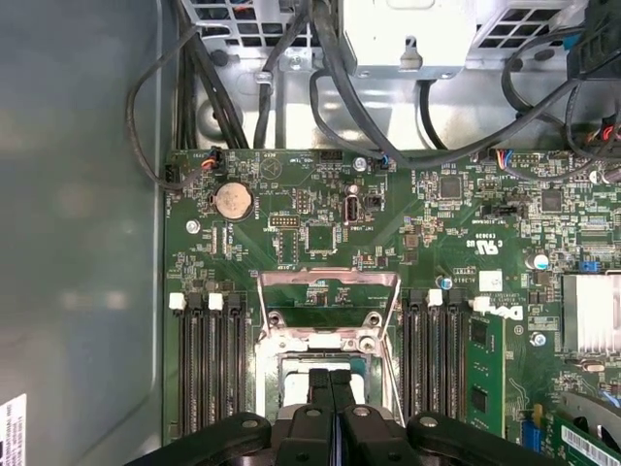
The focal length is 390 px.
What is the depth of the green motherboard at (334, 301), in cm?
21.5
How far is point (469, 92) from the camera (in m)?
0.234
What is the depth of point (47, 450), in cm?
12.4
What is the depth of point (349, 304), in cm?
21.6
